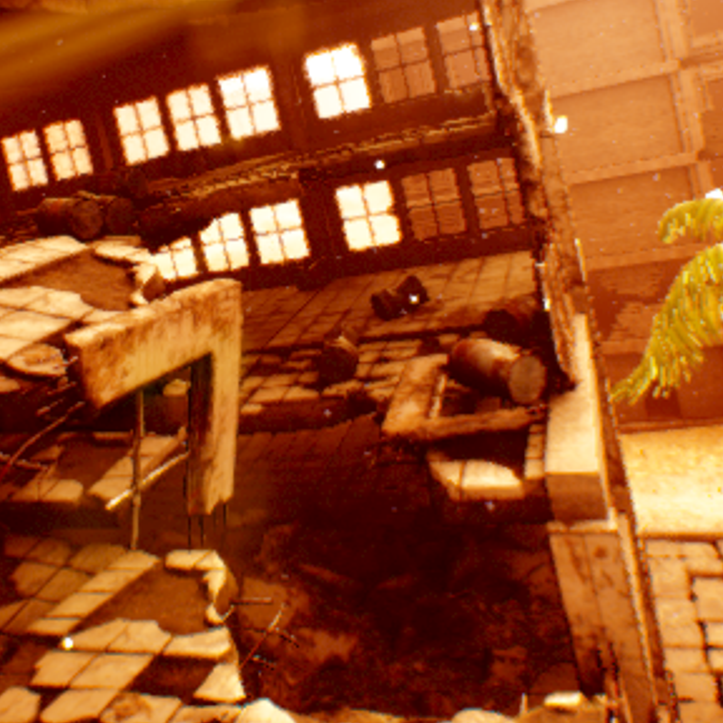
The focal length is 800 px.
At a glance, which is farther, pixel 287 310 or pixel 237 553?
pixel 287 310

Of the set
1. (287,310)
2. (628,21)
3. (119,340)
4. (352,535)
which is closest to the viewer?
(119,340)

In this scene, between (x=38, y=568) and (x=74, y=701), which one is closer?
(x=74, y=701)

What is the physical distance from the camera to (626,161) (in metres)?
28.9

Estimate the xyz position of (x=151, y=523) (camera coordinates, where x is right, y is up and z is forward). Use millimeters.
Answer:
(-3986, -2935, 15467)

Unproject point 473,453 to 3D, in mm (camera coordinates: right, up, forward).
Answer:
(1085, -868, 9149)

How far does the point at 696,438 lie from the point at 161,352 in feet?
92.8

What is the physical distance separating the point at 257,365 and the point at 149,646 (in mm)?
6670

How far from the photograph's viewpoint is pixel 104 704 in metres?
6.45

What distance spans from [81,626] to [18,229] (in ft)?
21.2

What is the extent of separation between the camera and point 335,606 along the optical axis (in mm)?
11079

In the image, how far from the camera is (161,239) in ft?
36.2

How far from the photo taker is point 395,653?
10.3 metres

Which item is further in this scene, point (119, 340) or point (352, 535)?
point (352, 535)

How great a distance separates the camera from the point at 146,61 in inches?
637

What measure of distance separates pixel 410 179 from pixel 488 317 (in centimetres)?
1980

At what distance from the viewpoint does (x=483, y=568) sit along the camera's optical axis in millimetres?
11816

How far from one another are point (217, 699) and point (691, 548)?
19.8 metres

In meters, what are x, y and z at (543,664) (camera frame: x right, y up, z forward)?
(1.93, -3.29, 10.62)

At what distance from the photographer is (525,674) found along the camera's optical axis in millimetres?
10392

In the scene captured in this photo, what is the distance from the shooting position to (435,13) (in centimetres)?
1579

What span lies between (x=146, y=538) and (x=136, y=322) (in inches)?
431

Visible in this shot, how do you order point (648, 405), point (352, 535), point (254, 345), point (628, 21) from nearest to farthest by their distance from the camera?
point (352, 535) < point (254, 345) < point (628, 21) < point (648, 405)
